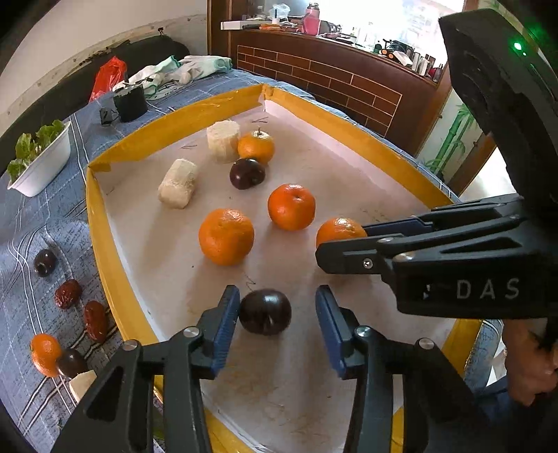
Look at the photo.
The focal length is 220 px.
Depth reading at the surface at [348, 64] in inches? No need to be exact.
24 in
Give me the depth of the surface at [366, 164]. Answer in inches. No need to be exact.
8 in
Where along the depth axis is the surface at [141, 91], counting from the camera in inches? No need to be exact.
10 in
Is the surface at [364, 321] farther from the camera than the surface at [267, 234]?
no
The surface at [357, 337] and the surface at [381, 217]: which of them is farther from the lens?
the surface at [381, 217]
